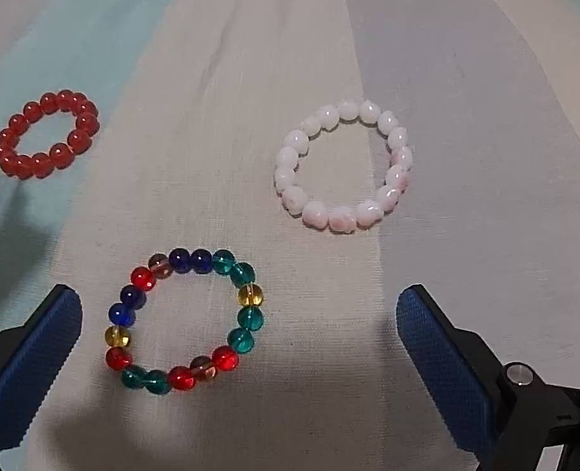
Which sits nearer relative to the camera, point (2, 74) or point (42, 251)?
point (42, 251)

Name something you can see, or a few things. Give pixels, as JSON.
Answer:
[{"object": "multicoloured bead bracelet", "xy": [187, 320]}, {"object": "pale pink bracelet", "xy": [345, 166]}]

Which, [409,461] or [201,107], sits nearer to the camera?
[409,461]

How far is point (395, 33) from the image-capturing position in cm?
24.4

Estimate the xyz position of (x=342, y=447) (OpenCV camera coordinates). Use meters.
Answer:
(0.022, 0.082, 0.135)

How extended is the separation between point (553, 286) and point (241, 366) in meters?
0.15

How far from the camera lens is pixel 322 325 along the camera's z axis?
0.16m

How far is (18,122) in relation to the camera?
0.669 feet

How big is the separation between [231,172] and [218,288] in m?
0.06

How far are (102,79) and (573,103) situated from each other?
1.089 ft

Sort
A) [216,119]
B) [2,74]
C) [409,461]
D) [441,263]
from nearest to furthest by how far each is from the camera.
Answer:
[409,461] < [441,263] < [216,119] < [2,74]

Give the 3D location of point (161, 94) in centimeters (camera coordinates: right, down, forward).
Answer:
(-7.7, -8.5, 21.6)

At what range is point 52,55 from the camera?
9.54 inches

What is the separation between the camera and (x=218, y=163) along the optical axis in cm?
19.2

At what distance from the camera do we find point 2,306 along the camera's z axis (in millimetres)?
154

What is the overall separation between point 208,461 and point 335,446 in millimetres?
48

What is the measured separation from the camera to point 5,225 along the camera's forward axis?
17.4 centimetres

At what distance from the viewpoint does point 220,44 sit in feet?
0.78
